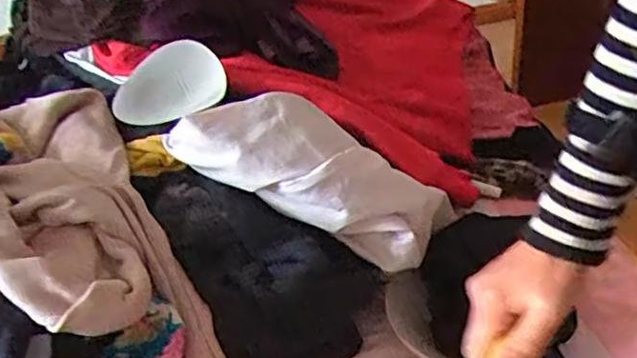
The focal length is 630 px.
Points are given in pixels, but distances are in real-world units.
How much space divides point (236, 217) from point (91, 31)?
1.585 ft

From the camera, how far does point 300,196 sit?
0.59 metres

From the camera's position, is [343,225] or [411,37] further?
[411,37]

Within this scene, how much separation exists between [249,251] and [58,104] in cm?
32.4

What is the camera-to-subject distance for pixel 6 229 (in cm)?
52.0

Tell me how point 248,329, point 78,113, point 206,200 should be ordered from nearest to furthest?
point 248,329 → point 206,200 → point 78,113

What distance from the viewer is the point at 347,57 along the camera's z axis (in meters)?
0.94

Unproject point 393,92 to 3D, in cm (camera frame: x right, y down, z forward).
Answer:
(10.9, -12.5, 91.8)

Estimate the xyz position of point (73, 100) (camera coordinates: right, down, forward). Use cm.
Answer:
(-29.1, -9.4, 74.7)

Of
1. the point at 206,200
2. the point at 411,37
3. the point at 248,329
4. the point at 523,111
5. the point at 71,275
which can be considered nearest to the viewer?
the point at 71,275

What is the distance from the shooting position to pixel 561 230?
47.7cm

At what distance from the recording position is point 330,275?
1.905 feet

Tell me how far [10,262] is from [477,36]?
85.4 cm

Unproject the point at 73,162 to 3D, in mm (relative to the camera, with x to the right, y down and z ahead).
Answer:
(-252, -17, 647)

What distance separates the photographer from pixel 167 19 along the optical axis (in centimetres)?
93.2

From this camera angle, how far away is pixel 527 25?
1790 mm

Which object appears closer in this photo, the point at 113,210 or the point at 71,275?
the point at 71,275

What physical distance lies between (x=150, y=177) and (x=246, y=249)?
0.489ft

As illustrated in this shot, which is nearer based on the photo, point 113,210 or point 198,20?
point 113,210

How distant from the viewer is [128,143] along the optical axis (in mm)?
711

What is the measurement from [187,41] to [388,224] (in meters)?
0.36

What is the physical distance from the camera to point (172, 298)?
0.56 metres

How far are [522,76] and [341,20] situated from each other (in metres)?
1.01
